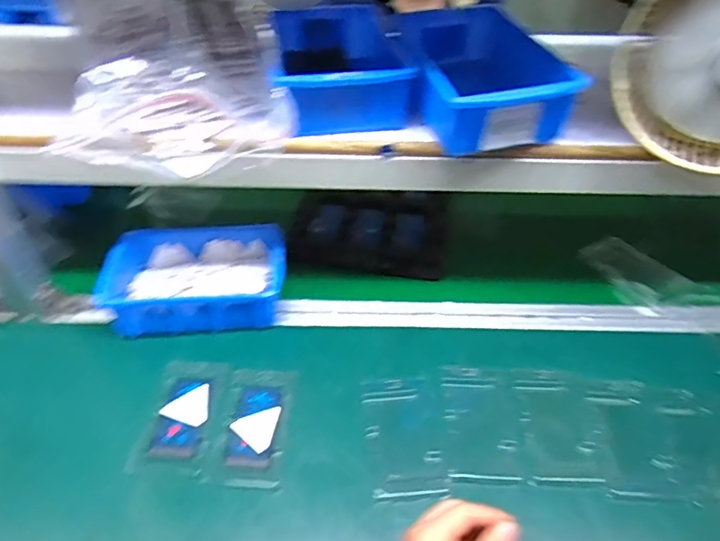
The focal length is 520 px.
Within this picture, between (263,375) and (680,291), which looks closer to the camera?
(263,375)

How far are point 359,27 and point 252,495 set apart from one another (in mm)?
522

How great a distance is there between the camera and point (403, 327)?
629mm

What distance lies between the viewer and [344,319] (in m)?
0.65

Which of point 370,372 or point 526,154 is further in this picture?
point 370,372

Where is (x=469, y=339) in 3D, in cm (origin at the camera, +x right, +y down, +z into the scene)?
(13.0, 8.2, 61.2)

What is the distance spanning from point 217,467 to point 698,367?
21.12 inches

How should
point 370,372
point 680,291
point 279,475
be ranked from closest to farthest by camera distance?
point 279,475 < point 370,372 < point 680,291

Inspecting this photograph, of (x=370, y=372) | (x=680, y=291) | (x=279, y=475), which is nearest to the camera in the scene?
(x=279, y=475)

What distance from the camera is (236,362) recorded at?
1.914ft

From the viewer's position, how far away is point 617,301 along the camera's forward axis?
676 mm

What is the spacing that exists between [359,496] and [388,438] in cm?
6.2

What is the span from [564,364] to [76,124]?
56.8 centimetres

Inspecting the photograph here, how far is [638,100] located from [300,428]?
45.9 centimetres

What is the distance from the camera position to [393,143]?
0.51 metres

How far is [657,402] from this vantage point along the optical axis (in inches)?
21.98

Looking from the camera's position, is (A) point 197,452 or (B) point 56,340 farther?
(B) point 56,340

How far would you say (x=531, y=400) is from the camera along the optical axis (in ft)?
1.82

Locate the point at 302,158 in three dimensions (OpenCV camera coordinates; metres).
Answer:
(-0.058, -0.113, 0.518)

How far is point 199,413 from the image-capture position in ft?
1.76

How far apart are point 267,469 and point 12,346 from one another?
0.35 meters

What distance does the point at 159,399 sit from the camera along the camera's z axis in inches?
21.63

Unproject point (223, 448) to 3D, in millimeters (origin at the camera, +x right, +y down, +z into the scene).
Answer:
(-135, 177, 513)
